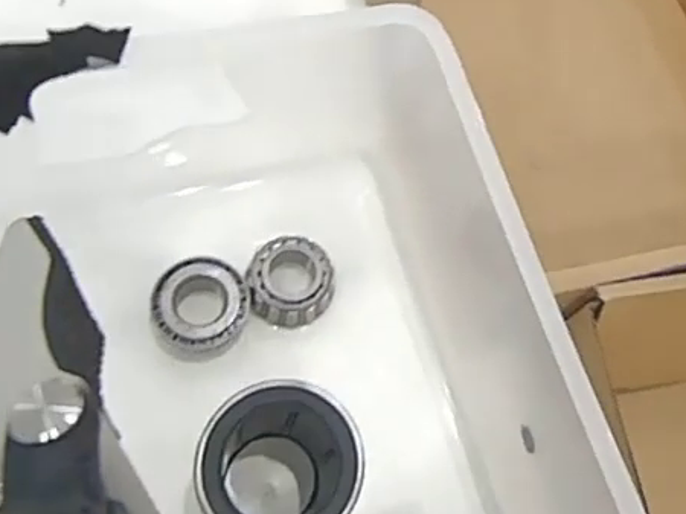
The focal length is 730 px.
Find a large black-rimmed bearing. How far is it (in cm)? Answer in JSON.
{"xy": [278, 470], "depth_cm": 28.8}
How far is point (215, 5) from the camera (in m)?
0.375
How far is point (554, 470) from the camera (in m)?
0.249
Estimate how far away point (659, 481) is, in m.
0.314
